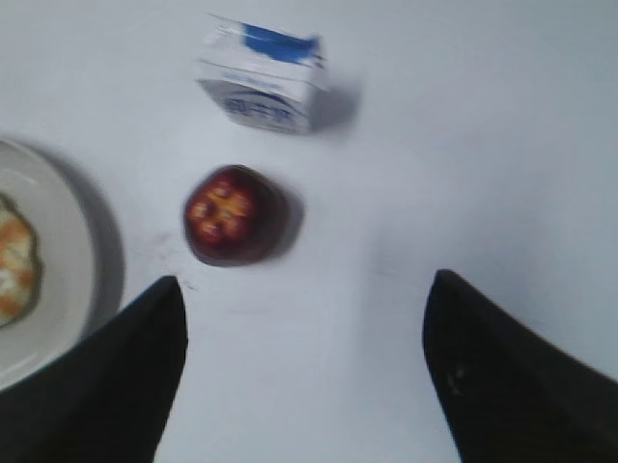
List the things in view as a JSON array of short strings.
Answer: ["white and blue carton", "dark red round fruit", "white plate with food on it", "black gripper fingers", "white table surface"]
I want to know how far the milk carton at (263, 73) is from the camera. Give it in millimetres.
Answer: 259 millimeters.
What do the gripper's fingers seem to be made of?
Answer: Black plastic or rubber
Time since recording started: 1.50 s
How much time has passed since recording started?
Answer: 1.50 s have passed since recording started.
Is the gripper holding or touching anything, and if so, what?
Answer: The gripper isn't holding anything; there is only empty space between its dark fingers.
